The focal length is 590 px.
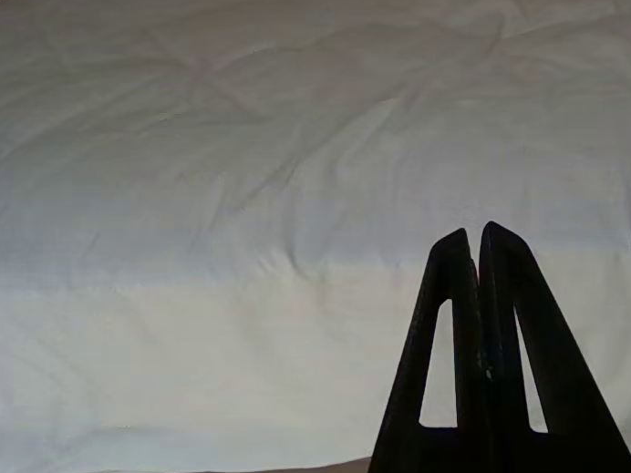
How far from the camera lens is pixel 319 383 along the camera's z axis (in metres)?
0.47

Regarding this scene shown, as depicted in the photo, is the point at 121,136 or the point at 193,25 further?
the point at 193,25

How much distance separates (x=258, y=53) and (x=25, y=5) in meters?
0.51

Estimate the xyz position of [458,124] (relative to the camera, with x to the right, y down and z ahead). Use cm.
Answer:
(10.6, -8.3, 43.6)

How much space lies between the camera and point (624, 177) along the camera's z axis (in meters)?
0.37

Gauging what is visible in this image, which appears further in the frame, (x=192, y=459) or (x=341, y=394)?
(x=192, y=459)

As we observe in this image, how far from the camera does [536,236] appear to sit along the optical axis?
1.214ft

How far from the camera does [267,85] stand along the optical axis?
57.9 cm

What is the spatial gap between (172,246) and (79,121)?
8.88 inches

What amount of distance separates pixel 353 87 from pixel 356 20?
164 mm

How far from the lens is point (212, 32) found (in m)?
0.73

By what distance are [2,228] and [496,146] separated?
400 millimetres

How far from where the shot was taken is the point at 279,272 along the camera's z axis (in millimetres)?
431

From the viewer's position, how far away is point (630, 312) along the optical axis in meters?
0.36

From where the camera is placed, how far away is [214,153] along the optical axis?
0.51m

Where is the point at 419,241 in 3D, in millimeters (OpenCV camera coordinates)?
(71, 3, 395)

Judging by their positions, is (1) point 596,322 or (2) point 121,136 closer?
(1) point 596,322
